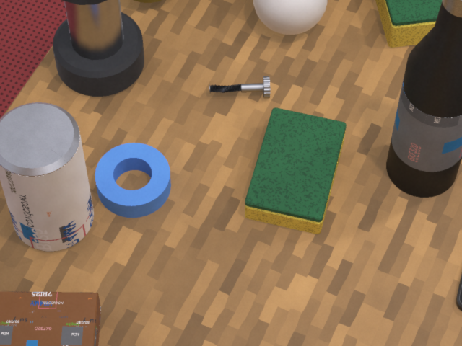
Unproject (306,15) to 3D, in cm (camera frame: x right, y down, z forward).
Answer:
(6.6, -13.8, 106.1)

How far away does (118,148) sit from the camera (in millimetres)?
1013

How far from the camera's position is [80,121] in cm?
105.1

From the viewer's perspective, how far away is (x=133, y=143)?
40.01 inches

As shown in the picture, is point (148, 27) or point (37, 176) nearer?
point (37, 176)

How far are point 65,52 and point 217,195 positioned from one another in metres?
0.184

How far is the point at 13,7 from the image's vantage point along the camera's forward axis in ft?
6.683

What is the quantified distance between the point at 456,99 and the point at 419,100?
29 mm

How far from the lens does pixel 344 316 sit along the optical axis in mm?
952

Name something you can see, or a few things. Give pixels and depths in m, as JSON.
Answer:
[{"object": "bolt", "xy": [245, 88], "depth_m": 1.056}, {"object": "can", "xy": [45, 176], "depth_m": 0.885}]

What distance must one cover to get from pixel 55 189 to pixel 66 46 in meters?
0.192

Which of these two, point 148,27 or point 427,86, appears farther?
point 148,27

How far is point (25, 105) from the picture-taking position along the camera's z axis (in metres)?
0.910

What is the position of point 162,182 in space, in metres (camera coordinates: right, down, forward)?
(-0.057, 0.008, 0.995)

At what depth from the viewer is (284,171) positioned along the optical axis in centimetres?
99.3

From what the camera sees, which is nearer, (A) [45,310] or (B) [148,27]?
(A) [45,310]

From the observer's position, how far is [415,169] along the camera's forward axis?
98.0 centimetres

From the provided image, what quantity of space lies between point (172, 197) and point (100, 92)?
0.395 ft
